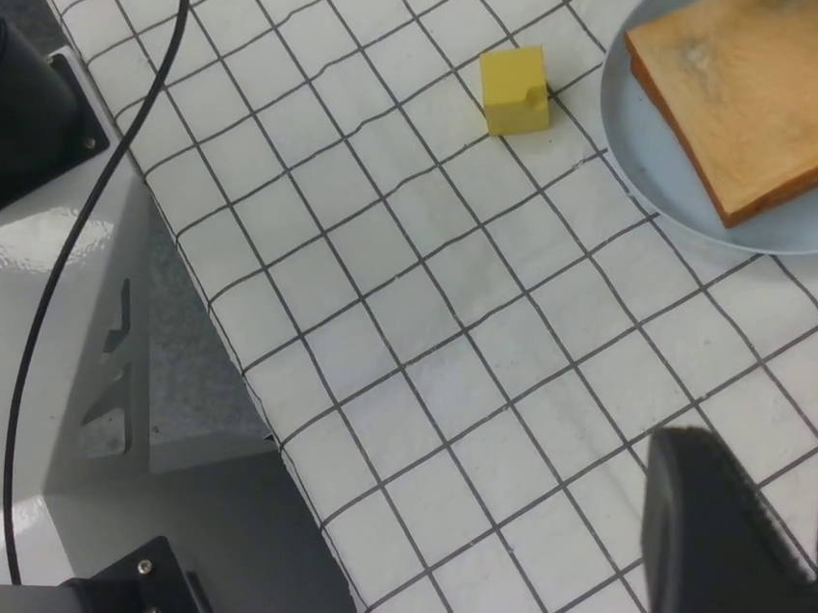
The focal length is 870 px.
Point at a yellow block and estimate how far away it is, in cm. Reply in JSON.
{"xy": [514, 80], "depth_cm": 48.5}
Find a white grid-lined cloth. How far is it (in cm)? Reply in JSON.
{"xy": [475, 320], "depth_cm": 47.6}
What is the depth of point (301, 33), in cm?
56.0
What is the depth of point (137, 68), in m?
0.57
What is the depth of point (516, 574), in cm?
43.0
